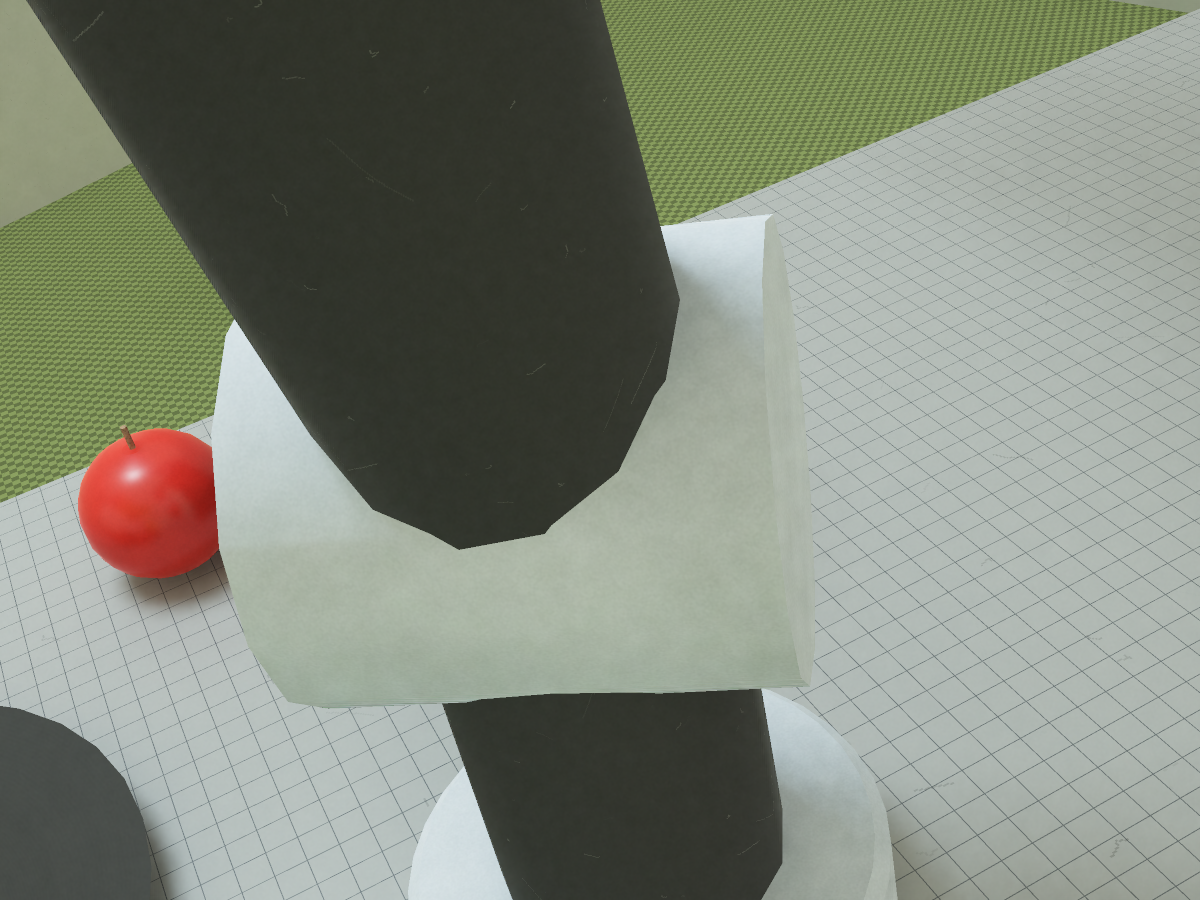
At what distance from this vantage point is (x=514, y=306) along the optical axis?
0.24 meters

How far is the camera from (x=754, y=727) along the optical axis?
0.37 metres

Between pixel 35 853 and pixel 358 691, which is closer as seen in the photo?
pixel 358 691

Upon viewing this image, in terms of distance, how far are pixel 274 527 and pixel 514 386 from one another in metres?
0.07

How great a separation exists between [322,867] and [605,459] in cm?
25.1

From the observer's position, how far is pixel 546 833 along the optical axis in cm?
36.2

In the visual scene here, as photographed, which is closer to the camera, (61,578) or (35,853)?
(35,853)

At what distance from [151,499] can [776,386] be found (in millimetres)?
342

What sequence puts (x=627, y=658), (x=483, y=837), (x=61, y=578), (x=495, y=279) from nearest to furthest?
(x=495, y=279)
(x=627, y=658)
(x=483, y=837)
(x=61, y=578)

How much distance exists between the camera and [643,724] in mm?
338

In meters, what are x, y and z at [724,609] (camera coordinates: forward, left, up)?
(0.292, -0.024, -0.031)

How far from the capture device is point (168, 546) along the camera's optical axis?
58.3 cm

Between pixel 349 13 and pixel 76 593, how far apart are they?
1.560 feet

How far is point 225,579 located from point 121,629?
0.143 feet

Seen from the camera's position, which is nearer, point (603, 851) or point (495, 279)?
point (495, 279)

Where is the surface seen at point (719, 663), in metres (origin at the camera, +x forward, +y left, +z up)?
(0.306, -0.024, -0.043)

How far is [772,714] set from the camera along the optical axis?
44.8cm

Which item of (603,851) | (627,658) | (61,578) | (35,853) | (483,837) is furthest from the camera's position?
(61,578)

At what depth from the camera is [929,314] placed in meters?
0.66

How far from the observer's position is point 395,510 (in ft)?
0.96

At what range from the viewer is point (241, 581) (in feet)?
1.00

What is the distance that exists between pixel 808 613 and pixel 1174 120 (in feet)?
1.71

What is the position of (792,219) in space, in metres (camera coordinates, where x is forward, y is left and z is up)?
(0.751, -0.095, 0.114)
